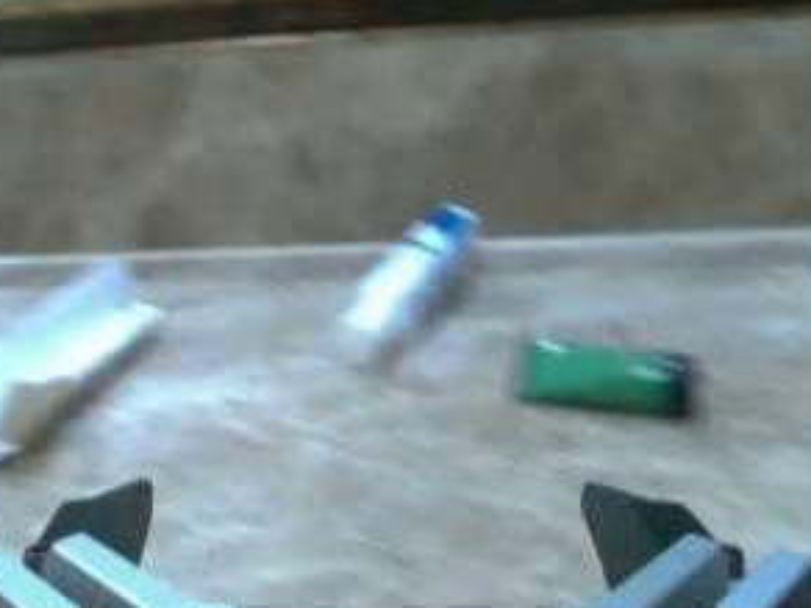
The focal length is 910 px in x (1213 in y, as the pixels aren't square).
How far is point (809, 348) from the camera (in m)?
0.538
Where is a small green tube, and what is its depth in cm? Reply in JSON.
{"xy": [606, 376], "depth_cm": 50.5}
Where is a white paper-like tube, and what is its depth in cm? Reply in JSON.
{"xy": [59, 359], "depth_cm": 55.6}
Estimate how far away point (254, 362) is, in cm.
58.9
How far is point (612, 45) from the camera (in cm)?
66.7
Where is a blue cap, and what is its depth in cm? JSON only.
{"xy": [454, 220], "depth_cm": 63.6}
